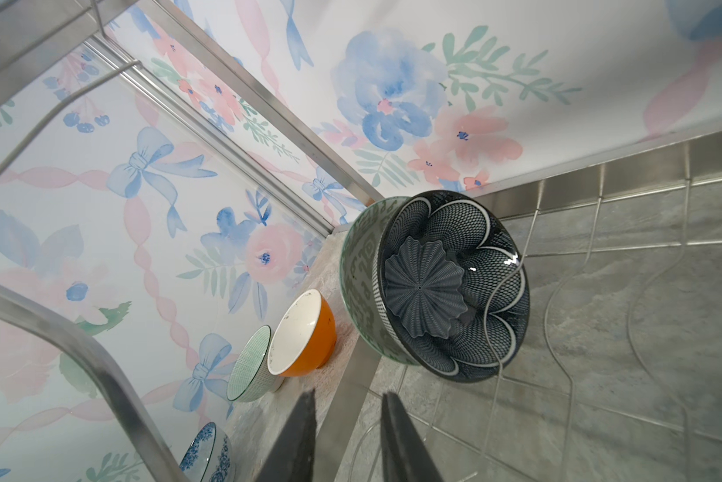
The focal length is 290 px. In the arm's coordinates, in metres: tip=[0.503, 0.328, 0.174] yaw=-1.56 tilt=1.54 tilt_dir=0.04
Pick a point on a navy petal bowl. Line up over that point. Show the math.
Navy petal bowl: pixel (449, 288)
Spot straight below the gripper: (344, 408)
Error right in the picture ≈ 0.019 m
Error up in the picture ≈ 0.127 m
Picture right, in the arm's axes = (cos(yaw), sin(yaw)) = (cos(-1.56), sin(-1.56)) = (0.011, -1.000)
Picture up, in the arm's axes = (-sin(yaw), cos(yaw)) = (1.000, 0.011)
Move = error right · picture right + error up · picture up = 0.019 · (0.011, -1.000) + 0.127 · (1.000, 0.011) = (0.127, -0.018) m
Target = tip + move = (0.503, 0.328) + (0.127, -0.018) = (0.630, 0.310) m
Distance to move = √(0.127² + (-0.018)²) = 0.128 m
Lined up before the move (within 0.02 m)? 0.128 ≥ 0.02, so no
